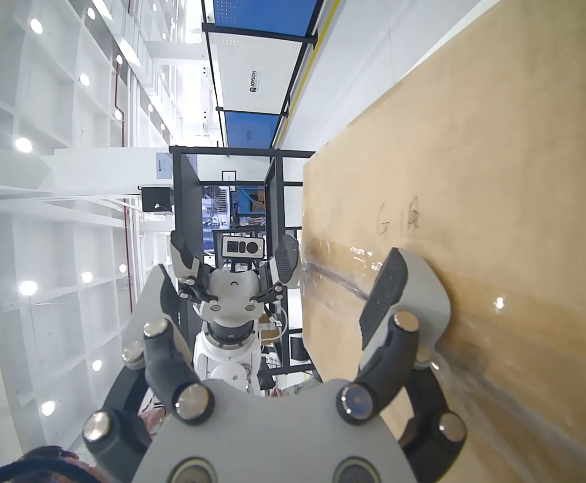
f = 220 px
Q1. Can you see whether the surface at (438, 396) or the surface at (196, 219) is farther from the camera?
A1. the surface at (196, 219)

Q2. Can you see whether the surface at (94, 156) or the surface at (499, 146) is farther from the camera?
A2. the surface at (94, 156)

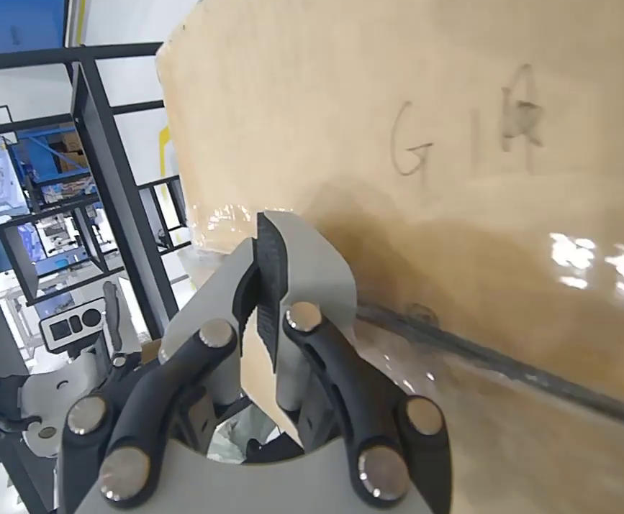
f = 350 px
Q3. Can you see whether the surface at (525, 425) or the surface at (511, 37) is farther from the camera?
A3. the surface at (525, 425)

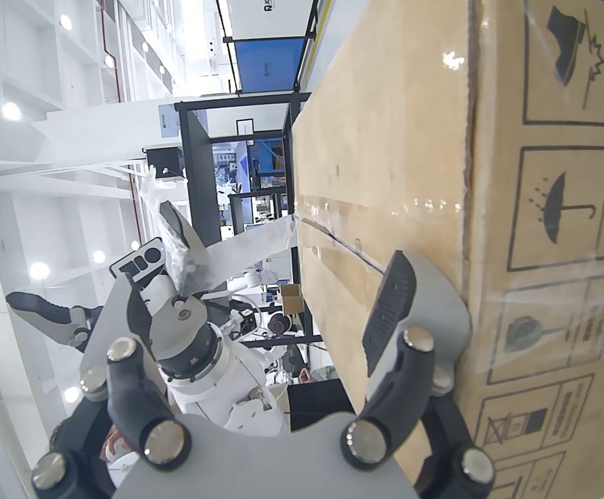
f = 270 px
Q4. Can you see whether the surface at (355, 248) or the surface at (455, 69) is farther from the camera?
A4. the surface at (355, 248)

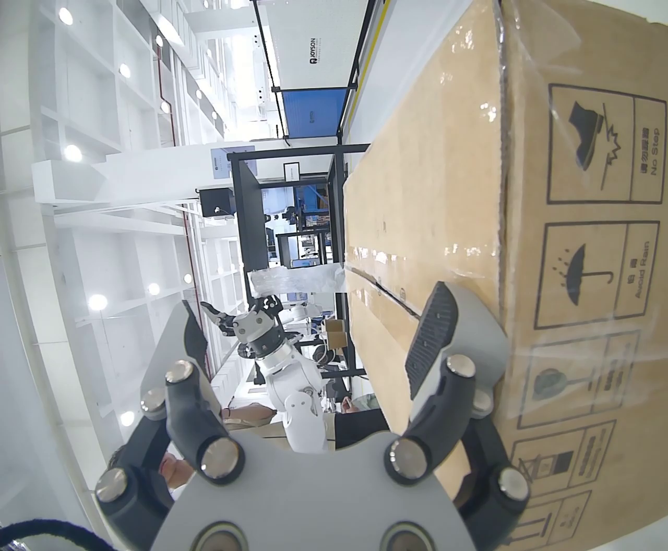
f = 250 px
Q5. Can you see whether the surface at (51, 448) or the surface at (105, 204) is farther from the camera?
A5. the surface at (105, 204)

